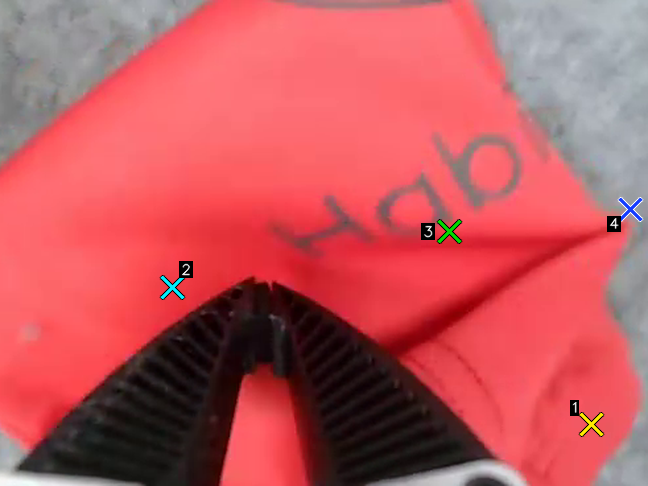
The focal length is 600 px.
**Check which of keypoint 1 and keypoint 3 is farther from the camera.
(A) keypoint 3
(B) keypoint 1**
B

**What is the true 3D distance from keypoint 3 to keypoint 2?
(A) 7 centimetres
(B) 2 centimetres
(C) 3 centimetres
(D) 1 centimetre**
A

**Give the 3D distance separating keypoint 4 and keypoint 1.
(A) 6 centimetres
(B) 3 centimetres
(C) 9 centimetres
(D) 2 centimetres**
A

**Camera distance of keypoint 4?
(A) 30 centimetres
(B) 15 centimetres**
B

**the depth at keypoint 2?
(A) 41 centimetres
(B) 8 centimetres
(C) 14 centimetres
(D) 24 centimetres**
C

